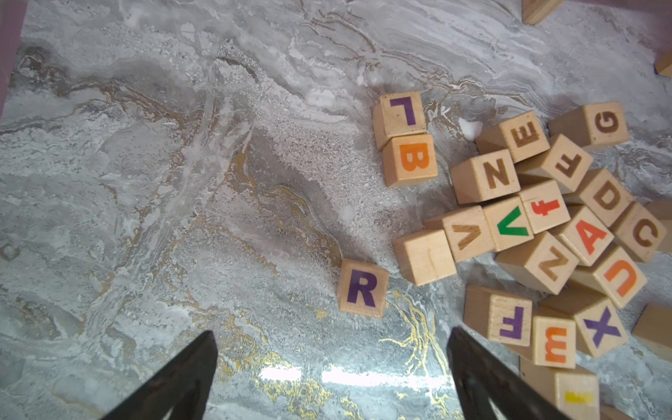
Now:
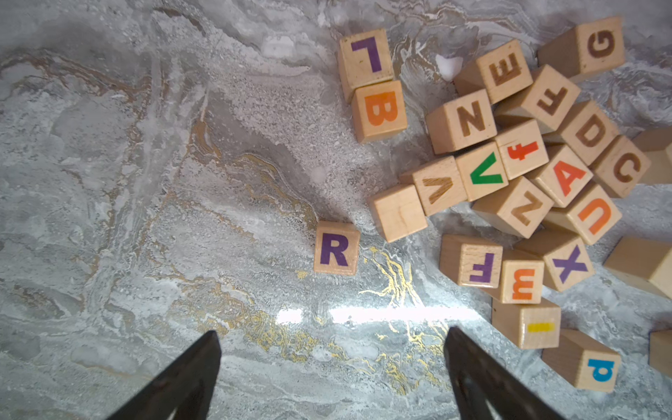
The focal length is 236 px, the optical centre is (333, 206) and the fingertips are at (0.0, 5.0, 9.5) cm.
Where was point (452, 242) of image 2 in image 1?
[479, 292]
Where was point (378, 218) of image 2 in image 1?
[406, 260]
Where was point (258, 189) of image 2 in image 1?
[287, 221]
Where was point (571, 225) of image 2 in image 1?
[597, 285]
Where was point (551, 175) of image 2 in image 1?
[574, 233]
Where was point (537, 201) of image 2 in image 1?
[563, 257]
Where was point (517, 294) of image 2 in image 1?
[550, 355]
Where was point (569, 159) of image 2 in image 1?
[590, 220]
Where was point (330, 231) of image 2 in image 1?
[359, 268]
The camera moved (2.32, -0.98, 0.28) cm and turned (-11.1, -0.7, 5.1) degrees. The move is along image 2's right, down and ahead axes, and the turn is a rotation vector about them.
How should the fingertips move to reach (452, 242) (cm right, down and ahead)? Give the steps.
In image 1: (479, 292)
Lens distortion: small
Without the rotation = (479, 292) rotated by (11.1, 0.7, -5.1) degrees = (481, 231)
Disparity in x = 481 - 452 = 29 px
Pixels from centre = 481 - 333 = 148 px
Depth = (focal length × move right - pixels from centre × move ahead) / disparity = (236 × 2.32 - 148 × 0.28) / 29 = (547.52 - 41.44) / 29 = 506.08 / 29 = 17.5 cm
Right of the camera ≈ 8.9 cm
Down from the camera ≈ 2.4 cm
From the fingertips = (right, down, depth) - fingertips = (8.9, 2.4, 17.5) - (0.0, 5.0, 9.5) = (8.9, -2.6, 8.0) cm
Would the fingertips close on that exact spot? no
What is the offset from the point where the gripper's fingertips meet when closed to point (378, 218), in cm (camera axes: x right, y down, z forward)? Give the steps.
In image 1: (406, 260)
Lens distortion: small
Without the rotation = (406, 260) rotated by (11.1, 0.7, -5.1) degrees = (410, 207)
Disparity in x = 410 - 378 = 32 px
Pixels from centre = 410 - 333 = 77 px
Depth = (focal length × move right - pixels from centre × move ahead) / disparity = (236 × 2.32 - 77 × 0.28) / 32 = (547.52 - 21.56) / 32 = 525.96 / 32 = 16.4 cm
Right of the camera = (x - centre x) × depth / focal length = (378 - 333) × 16.4 / 236 = 3.1 cm
Down from the camera = (y - centre y) × depth / focal length = (218 - 206) × 16.4 / 236 = 0.8 cm
From the fingertips = (right, down, depth) - fingertips = (3.1, 0.8, 16.4) - (0.0, 5.0, 9.5) = (3.1, -4.2, 6.9) cm
Would the fingertips close on that exact spot? no
